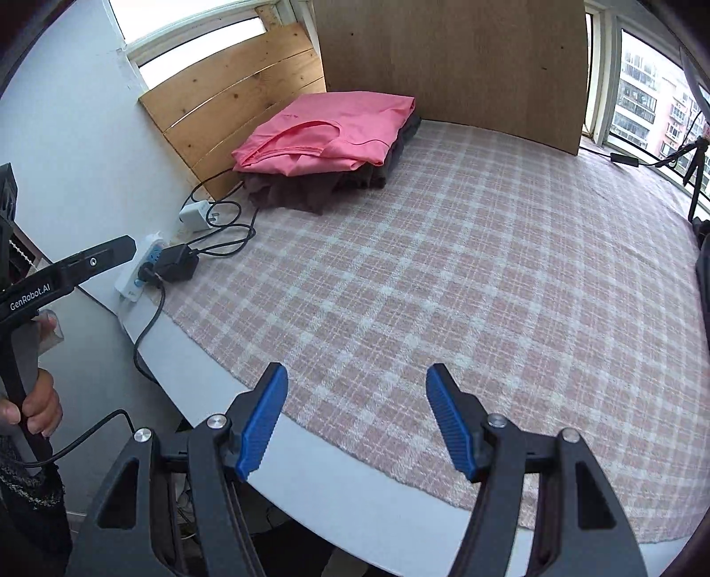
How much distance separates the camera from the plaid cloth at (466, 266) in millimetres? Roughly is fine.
roughly 264 millimetres
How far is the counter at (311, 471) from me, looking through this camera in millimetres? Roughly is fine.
roughly 194 millimetres
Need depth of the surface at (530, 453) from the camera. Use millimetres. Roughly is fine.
roughly 62 millimetres
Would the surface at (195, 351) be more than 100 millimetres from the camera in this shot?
yes
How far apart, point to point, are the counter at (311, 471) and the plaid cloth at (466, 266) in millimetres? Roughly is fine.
roughly 243 millimetres
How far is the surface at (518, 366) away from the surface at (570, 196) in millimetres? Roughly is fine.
roughly 278 millimetres
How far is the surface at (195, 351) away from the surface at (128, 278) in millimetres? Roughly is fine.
roughly 217 millimetres
